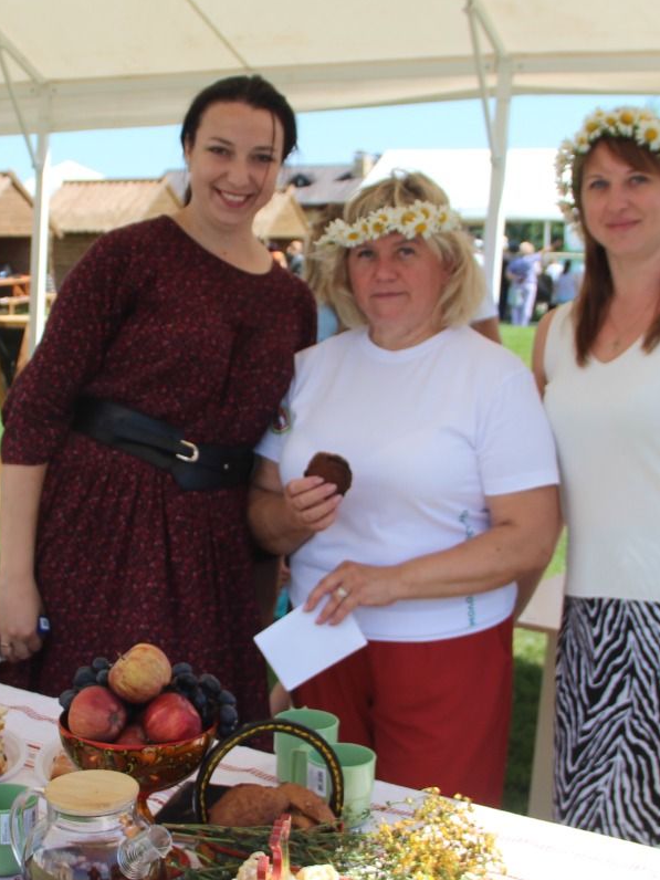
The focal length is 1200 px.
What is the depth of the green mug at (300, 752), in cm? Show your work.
Opposite edges: (305, 708), (305, 786)
Physical size ≈ 10.2 cm
Apparent size = 786 − 708 = 78 px
Depth = focal length × physical size ÷ apparent size = 1200 × 10.2 ÷ 78 = 156.9 cm
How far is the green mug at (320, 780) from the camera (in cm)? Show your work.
Opposite edges: (349, 742), (350, 828)
Physical size ≈ 10.6 cm
Apparent size = √((350 − 349)² + (828 − 742)²) = 86 px
Depth = focal length × physical size ÷ apparent size = 1200 × 10.6 ÷ 86 = 147.9 cm
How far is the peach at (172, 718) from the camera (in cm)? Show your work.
Opposite edges: (141, 718), (201, 718)
Physical size ≈ 7.1 cm
Apparent size = 201 − 141 = 60 px
Depth = focal length × physical size ÷ apparent size = 1200 × 7.1 ÷ 60 = 142.0 cm
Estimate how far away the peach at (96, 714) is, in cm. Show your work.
Opposite edges: (66, 714), (127, 714)
Physical size ≈ 7.3 cm
Apparent size = 127 − 66 = 61 px
Depth = focal length × physical size ÷ apparent size = 1200 × 7.3 ÷ 61 = 143.6 cm
